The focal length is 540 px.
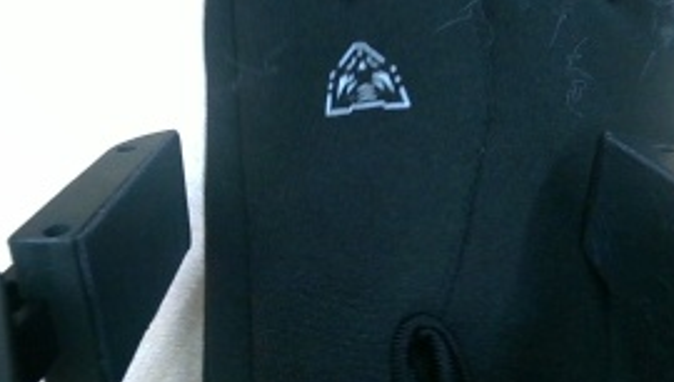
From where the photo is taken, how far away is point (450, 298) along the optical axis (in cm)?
10.0

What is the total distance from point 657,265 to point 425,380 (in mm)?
42

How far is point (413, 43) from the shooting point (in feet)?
0.383

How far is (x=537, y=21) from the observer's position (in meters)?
0.125

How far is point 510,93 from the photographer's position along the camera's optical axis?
11.6cm

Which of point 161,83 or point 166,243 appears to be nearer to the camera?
point 166,243

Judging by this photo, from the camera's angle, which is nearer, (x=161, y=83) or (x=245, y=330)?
(x=245, y=330)

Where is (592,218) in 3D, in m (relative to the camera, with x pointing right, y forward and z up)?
(0.049, 0.101, -0.005)

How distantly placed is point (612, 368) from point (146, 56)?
0.398 feet

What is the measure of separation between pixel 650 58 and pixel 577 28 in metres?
0.019

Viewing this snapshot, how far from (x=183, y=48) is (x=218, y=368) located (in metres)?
0.071

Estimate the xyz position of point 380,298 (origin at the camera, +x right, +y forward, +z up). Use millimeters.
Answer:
(8, 97, -19)

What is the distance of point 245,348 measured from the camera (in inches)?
3.86

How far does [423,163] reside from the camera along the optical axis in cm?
10.6

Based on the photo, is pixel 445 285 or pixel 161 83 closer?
pixel 445 285

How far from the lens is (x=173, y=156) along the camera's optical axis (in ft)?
0.309

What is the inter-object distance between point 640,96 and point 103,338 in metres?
0.117

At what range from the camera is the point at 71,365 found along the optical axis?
7.1cm

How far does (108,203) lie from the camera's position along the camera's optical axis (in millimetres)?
74

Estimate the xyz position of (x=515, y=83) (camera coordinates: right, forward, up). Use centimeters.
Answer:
(3.9, 11.7, 2.4)

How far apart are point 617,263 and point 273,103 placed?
0.071 metres
